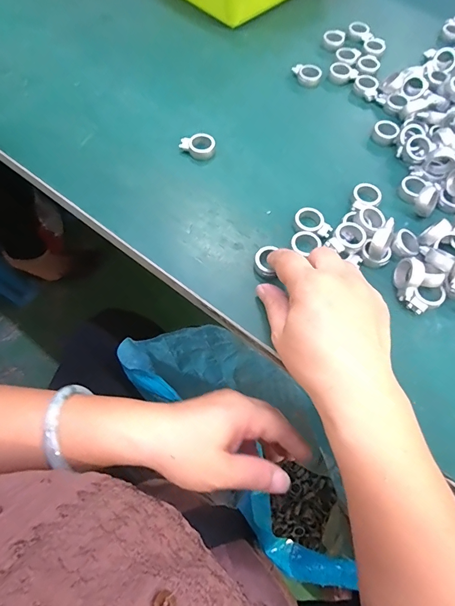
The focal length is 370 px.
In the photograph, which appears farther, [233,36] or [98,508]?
[233,36]

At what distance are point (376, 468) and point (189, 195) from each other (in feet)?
0.90

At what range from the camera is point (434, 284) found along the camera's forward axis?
295 mm

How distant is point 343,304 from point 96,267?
1.00 metres

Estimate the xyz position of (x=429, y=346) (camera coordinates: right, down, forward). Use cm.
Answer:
(15.6, 3.4, 28.5)

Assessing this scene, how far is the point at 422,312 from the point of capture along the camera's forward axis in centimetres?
29.4

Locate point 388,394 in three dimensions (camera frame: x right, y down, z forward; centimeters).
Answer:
(9.3, 5.3, 21.5)

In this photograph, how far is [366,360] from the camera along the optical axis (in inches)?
8.63

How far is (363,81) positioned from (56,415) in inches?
17.79

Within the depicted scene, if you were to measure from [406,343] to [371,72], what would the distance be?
32.8 centimetres

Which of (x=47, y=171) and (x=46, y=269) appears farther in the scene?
(x=46, y=269)

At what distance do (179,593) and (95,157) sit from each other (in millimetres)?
357

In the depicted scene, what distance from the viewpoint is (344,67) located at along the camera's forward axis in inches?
16.67

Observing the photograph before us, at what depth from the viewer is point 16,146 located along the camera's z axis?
371mm

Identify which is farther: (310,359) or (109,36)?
(109,36)

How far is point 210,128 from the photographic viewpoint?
38.6cm

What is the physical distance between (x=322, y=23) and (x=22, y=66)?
0.37 m

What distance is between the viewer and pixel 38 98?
39.4cm

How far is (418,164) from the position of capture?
359 millimetres

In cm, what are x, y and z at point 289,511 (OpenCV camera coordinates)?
(13.5, 45.2, 80.2)

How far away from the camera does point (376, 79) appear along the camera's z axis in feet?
1.36

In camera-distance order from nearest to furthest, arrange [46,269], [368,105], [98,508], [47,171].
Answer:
[98,508] < [47,171] < [368,105] < [46,269]

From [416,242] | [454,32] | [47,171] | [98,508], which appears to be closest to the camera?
[98,508]
